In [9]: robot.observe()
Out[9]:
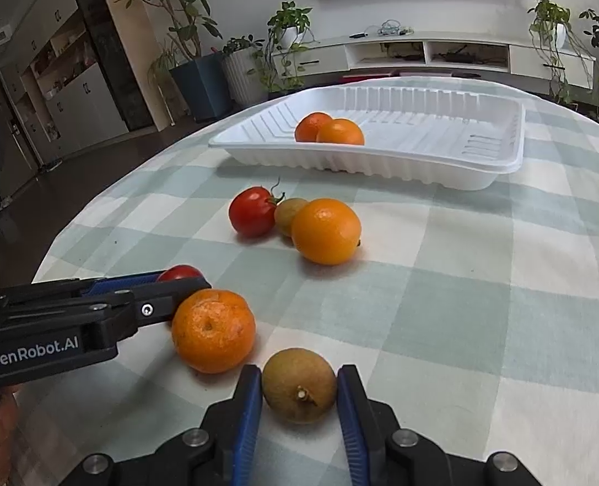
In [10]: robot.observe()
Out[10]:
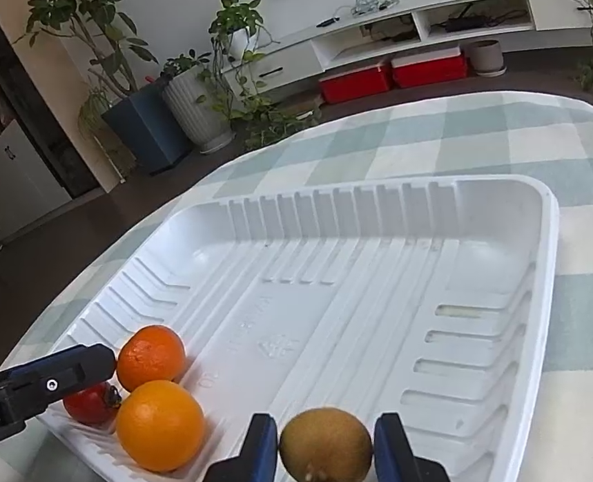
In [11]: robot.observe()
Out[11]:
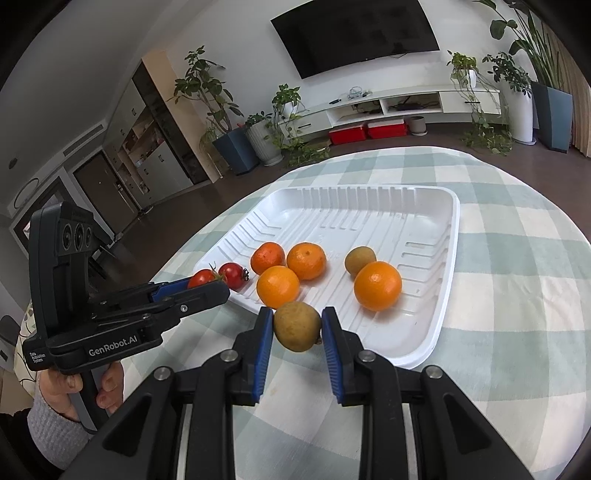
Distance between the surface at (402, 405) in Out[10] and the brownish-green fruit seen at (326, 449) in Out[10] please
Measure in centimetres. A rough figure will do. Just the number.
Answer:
6
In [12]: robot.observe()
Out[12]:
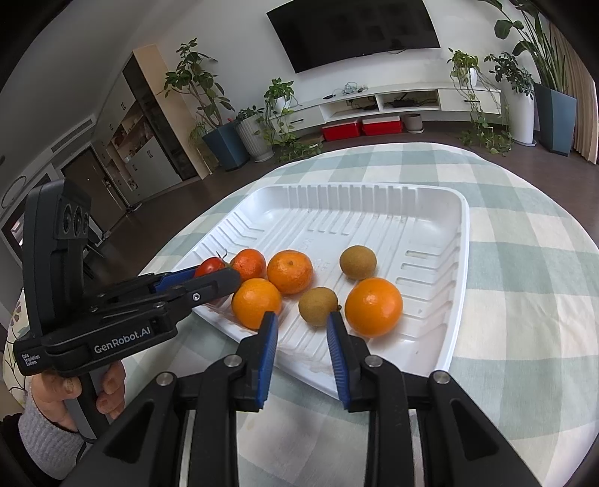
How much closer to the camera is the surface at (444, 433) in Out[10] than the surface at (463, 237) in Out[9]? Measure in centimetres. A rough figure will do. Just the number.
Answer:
5
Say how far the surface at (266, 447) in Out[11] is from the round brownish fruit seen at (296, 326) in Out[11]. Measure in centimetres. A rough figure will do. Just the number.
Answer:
11
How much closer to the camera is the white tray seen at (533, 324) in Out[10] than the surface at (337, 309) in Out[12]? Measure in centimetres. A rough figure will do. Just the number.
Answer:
5
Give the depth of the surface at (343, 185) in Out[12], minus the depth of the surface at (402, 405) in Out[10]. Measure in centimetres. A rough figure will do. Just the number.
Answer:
10
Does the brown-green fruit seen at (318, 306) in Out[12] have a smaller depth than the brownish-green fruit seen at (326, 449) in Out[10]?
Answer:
no
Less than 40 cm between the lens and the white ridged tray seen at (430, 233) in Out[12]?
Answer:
yes
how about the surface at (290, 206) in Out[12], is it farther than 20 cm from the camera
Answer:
yes
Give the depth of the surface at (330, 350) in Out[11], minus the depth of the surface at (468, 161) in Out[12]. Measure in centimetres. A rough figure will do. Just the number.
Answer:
-15
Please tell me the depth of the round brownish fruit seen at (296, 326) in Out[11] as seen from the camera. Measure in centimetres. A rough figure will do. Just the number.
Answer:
11
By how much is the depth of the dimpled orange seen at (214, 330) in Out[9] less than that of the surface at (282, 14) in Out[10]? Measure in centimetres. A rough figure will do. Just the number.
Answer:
191
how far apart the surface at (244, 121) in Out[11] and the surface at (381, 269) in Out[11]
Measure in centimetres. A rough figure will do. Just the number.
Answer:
273
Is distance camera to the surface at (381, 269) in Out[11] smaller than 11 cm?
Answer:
no
